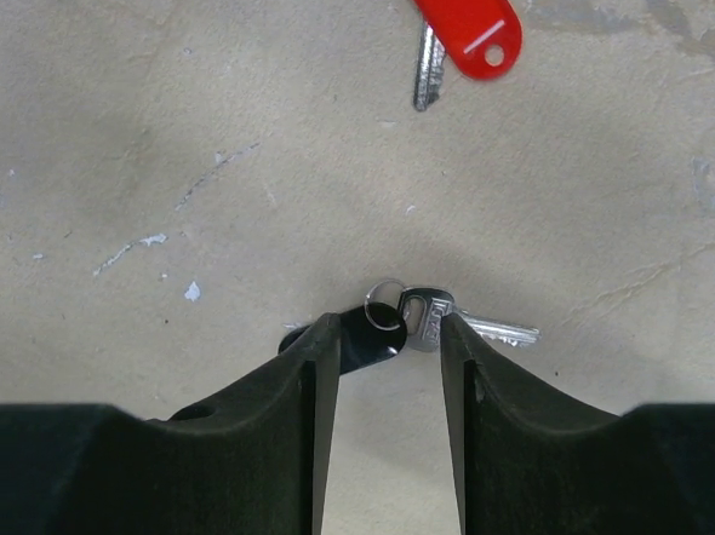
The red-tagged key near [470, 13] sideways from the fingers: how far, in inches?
Right: 0.9 inches
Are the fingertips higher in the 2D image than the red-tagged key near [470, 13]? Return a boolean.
False
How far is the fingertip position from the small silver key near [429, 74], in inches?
Around 3.1 inches
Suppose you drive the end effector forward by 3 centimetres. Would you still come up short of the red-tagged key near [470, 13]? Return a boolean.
True
